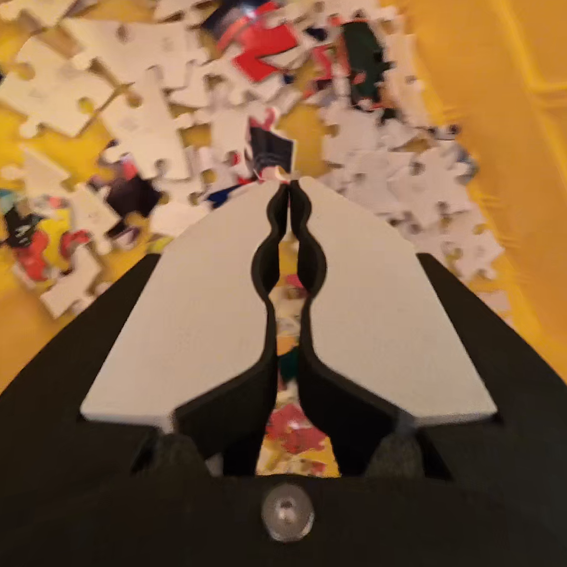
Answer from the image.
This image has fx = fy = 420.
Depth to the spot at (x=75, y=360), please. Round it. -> about 7 centimeters
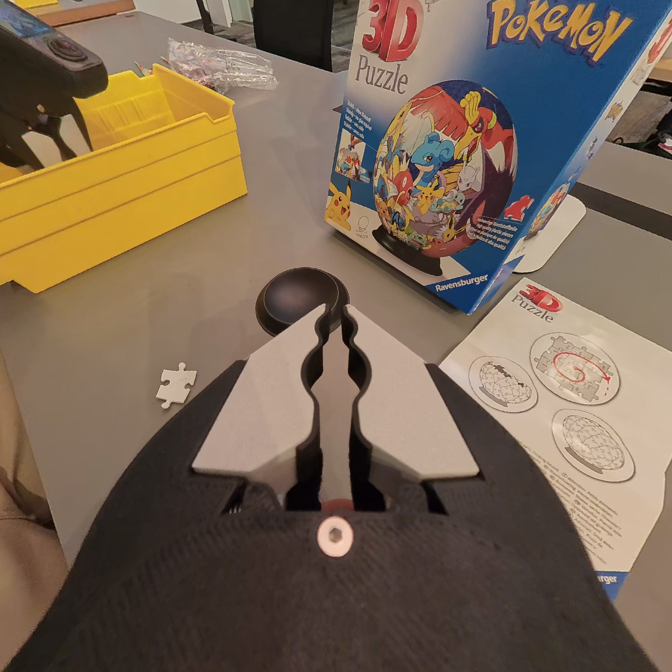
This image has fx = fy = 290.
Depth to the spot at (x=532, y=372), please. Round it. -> about 23 centimeters
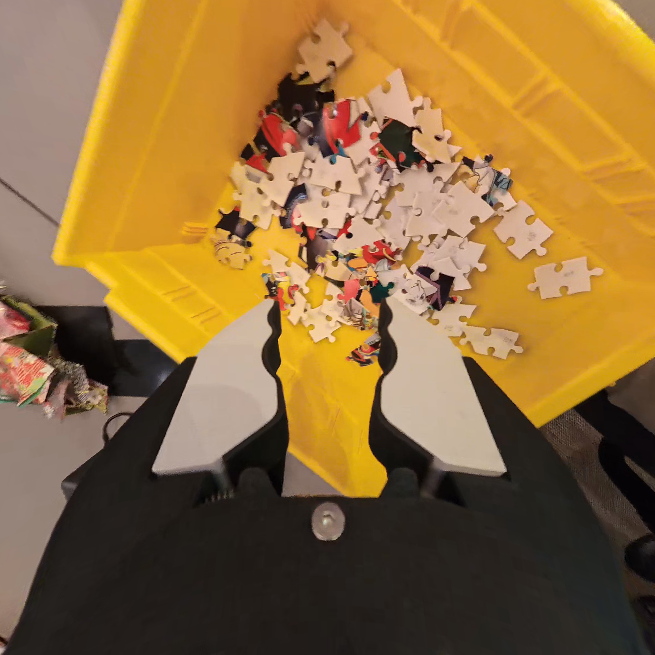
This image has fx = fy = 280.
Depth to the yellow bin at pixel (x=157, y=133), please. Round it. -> about 15 centimeters
